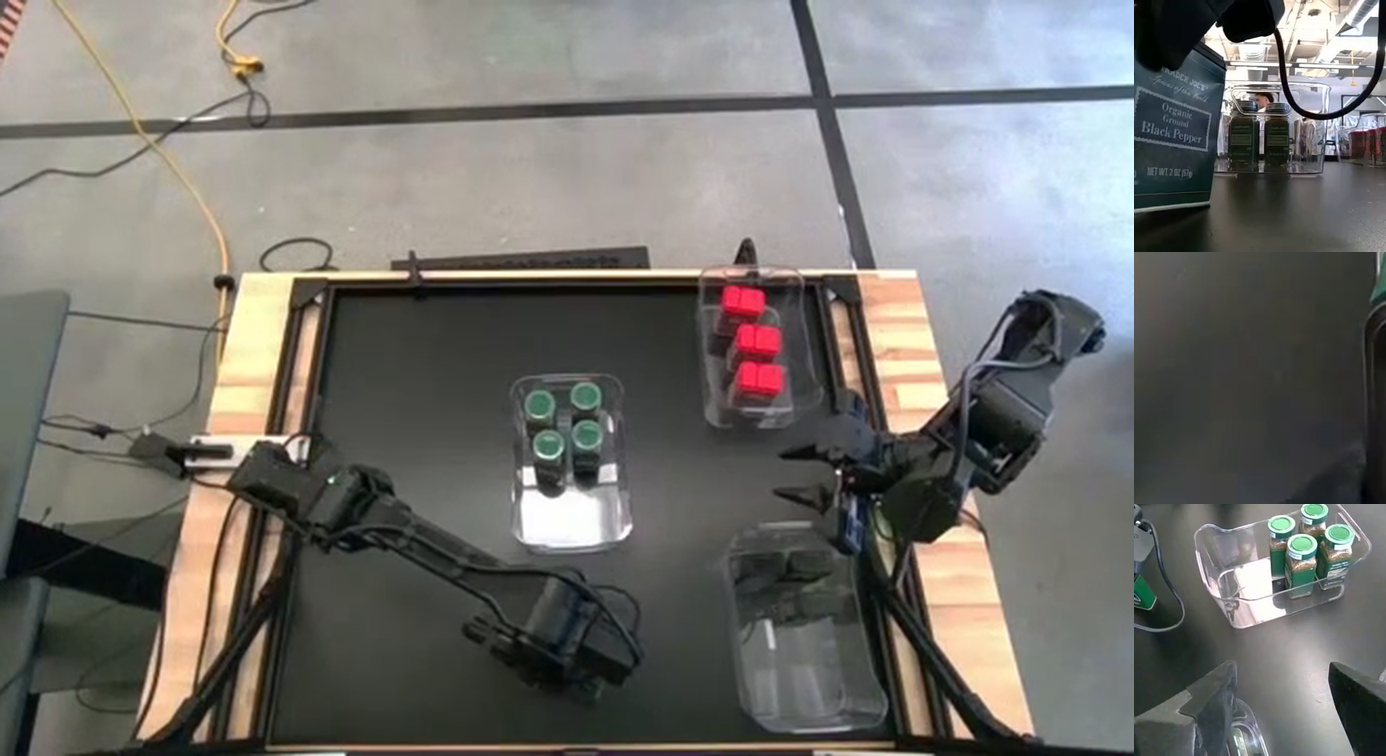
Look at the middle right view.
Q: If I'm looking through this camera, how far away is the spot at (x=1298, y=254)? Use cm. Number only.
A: 15.6
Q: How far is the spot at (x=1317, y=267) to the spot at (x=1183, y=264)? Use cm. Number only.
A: 4.0
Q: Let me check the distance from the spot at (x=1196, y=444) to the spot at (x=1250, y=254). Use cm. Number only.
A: 8.9
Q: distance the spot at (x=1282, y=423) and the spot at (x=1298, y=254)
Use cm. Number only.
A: 7.1
